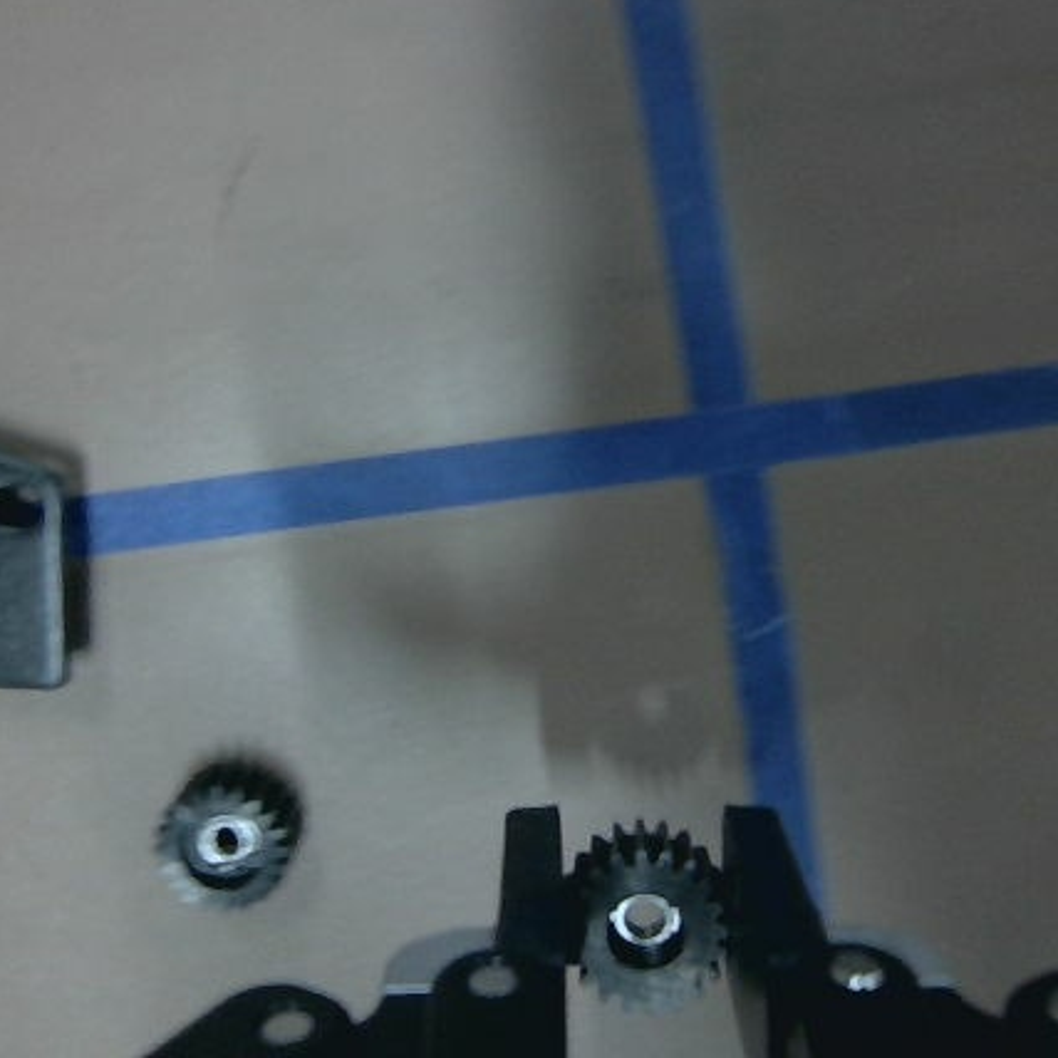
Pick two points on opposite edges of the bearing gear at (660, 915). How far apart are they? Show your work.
Actual size ≈ 1.6 cm
Edges: (589, 922), (720, 910)
Size in pixels = √((720 - 589)² + (922 - 910)²) = 132 px
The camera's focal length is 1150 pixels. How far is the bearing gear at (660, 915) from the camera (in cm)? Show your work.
Distance from the camera = focal length × actual size / size in pixels = 1150 × 1.6 / 132 = 13.9 cm
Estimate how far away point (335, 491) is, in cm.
18.7
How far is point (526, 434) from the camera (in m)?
0.186
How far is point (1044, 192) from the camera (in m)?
0.181
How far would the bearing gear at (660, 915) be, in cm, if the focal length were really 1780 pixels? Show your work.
Distance from the camera = focal length × actual size / size in pixels = 1780 × 1.6 / 132 = 21.6 cm
